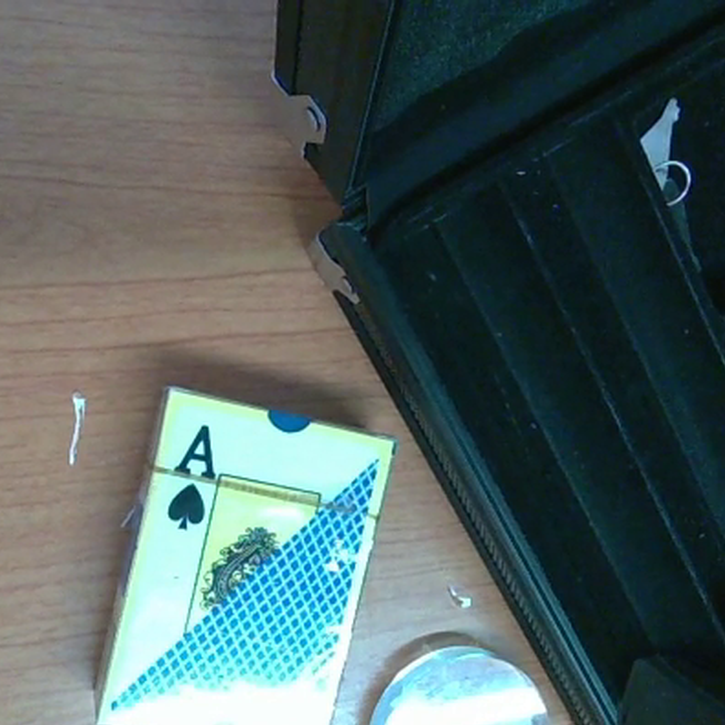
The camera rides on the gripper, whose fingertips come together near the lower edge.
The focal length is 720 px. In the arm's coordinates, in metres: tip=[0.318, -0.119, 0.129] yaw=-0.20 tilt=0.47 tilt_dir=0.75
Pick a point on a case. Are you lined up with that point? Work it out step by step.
Case: at (599, 260)
Where the gripper would land: (191, 556)
Gap right in the picture ~ 0.128 m
Gap up in the picture ~ 0.084 m
Picture right, in the arm's axes = (cos(yaw), sin(yaw)) = (cos(-0.20), sin(-0.20)) = (0.980, -0.199)
Picture up, in the arm's axes = (-sin(yaw), cos(yaw)) = (0.199, 0.980)
Move = gap right * picture right + gap up * picture up = 0.128 * (0.980, -0.199) + 0.084 * (0.199, 0.980) = (0.142, 0.057) m
New position = tip + move = (0.318, -0.119) + (0.142, 0.057) = (0.460, -0.062) m
Distance to move = sqrt(0.142**2 + 0.057**2) = 0.153 m
Lined up (within 0.02 m)? 0.153 >= 0.02, so no
